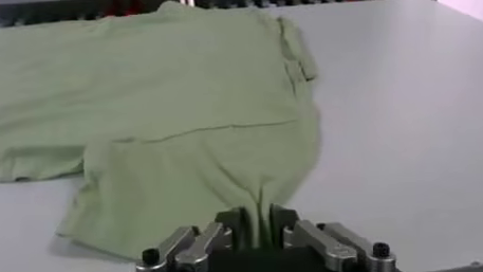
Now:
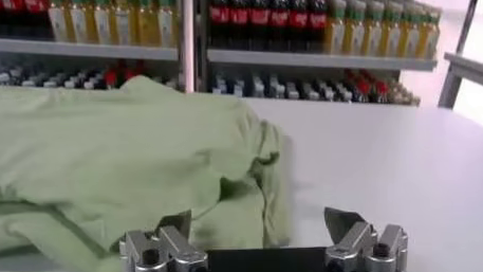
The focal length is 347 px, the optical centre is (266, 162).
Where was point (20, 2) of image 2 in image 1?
out of view
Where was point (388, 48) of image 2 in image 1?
out of view
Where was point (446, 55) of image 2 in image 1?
out of view
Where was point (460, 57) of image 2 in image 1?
out of view
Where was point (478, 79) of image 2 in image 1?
out of view
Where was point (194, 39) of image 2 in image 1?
out of view
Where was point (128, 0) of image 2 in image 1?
out of view
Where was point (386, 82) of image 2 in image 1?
out of view
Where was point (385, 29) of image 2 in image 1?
out of view
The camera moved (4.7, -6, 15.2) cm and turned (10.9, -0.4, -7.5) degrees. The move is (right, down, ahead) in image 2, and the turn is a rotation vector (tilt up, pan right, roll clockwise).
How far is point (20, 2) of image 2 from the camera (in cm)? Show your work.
Match in image 1: out of view, so can't triangulate
Estimated depth ≈ 113.5 cm
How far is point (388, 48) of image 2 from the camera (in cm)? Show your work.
Match in image 1: out of view, so can't triangulate
Estimated depth ≈ 128.6 cm
